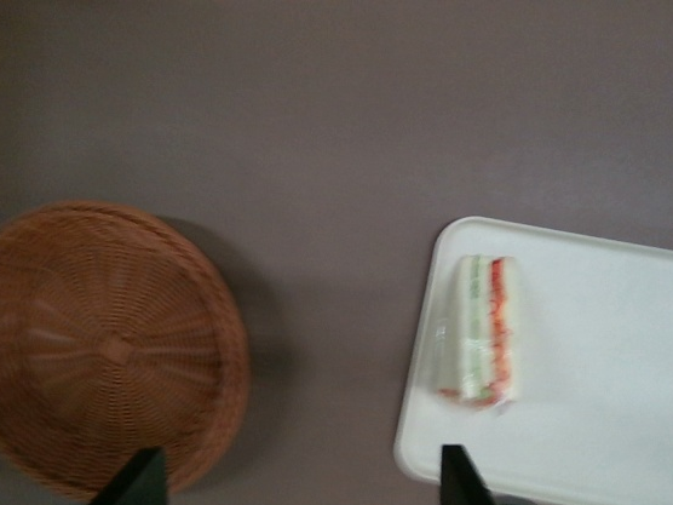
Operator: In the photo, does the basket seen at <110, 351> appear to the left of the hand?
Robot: Yes
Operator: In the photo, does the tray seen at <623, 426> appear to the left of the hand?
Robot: No
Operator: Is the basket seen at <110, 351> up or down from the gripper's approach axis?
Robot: Down
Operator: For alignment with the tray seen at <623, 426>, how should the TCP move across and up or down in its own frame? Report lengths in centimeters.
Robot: Right: 27.0 cm, then down: 12.3 cm
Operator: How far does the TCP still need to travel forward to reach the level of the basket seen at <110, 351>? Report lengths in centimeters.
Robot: 31.3 cm
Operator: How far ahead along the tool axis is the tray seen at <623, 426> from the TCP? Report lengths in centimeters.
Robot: 27.7 cm
